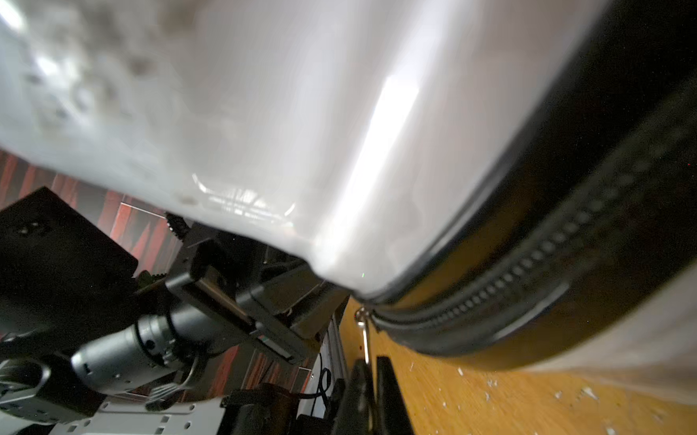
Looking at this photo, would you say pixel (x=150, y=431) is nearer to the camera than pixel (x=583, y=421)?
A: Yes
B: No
B

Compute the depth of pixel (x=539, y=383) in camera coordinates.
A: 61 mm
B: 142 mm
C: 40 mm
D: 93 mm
B

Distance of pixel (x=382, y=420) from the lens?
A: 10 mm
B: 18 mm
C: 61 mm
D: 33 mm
C

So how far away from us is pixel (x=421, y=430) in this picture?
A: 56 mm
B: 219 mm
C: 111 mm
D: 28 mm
B

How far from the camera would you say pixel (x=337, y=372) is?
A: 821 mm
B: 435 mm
B

